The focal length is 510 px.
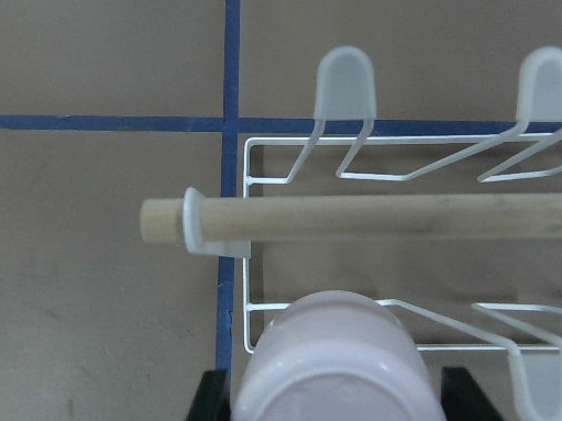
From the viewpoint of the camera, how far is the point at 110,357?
32.1cm

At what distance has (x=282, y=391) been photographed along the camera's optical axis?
0.457 feet

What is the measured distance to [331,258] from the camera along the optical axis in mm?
320

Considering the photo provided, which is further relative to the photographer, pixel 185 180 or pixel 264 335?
pixel 185 180

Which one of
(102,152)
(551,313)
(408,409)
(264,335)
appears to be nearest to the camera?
(408,409)

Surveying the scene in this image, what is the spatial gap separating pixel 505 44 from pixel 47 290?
1.099 ft

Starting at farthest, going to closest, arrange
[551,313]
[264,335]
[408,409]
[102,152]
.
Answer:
1. [102,152]
2. [551,313]
3. [264,335]
4. [408,409]

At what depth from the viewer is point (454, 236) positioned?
150 millimetres

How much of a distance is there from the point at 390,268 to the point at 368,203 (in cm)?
17.5

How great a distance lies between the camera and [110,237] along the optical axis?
330 mm

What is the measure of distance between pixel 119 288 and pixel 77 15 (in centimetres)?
18.6

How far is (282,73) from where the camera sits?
1.103 ft

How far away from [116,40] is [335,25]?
0.483ft

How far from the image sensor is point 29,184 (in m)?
0.337

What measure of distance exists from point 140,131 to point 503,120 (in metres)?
0.235

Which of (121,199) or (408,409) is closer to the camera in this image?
(408,409)

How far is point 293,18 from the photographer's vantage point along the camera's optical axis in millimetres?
340

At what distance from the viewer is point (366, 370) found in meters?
0.138

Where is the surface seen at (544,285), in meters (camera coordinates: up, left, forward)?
(-0.046, -0.163, 0.311)

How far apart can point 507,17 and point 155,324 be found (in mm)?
303

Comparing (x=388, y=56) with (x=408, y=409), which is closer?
(x=408, y=409)

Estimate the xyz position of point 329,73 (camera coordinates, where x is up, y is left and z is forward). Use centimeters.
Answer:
(4.6, -1.6, 16.9)

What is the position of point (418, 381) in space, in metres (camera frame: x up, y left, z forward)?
(-0.048, -0.038, 0.141)
